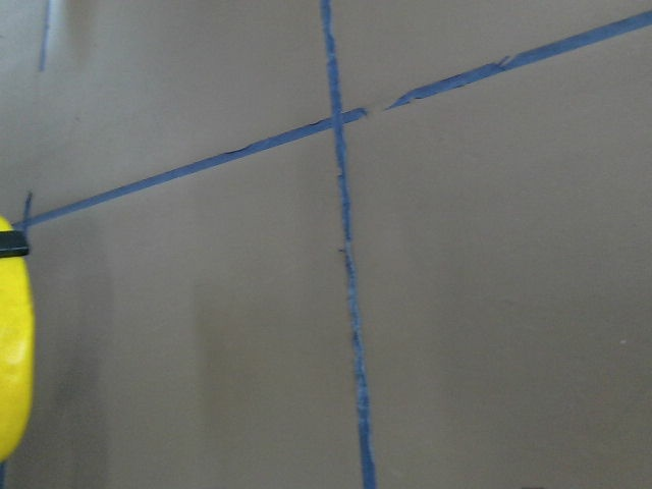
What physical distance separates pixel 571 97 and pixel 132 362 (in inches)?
16.34

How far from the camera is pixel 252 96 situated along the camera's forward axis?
43.4 cm

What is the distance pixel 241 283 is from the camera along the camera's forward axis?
1.301ft

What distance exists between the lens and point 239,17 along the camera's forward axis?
0.462 metres

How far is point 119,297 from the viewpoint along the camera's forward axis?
45.6 centimetres

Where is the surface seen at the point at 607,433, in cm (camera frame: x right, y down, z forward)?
(15.9, 10.8, 26.7)

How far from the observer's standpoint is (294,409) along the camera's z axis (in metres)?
0.353

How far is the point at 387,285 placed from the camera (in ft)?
1.118

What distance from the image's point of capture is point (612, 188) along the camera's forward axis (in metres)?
0.290

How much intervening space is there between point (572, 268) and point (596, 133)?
0.088 meters

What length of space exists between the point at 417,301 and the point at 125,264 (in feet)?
0.959

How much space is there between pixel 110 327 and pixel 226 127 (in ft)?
0.727

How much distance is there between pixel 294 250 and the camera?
38.0cm

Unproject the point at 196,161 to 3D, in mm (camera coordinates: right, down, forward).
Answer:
(-125, -78, 448)

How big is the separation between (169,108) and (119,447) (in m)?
0.326

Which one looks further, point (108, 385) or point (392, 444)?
point (108, 385)

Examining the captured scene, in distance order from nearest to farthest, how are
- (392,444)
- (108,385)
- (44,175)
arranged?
(392,444)
(108,385)
(44,175)

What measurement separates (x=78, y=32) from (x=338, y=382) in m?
0.537

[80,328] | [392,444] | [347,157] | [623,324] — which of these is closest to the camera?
[623,324]

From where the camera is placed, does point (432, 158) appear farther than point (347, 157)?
No

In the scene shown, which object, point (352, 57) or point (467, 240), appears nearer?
point (467, 240)

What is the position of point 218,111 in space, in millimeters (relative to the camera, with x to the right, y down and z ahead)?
(-103, -125, 448)

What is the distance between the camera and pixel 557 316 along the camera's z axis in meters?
0.290
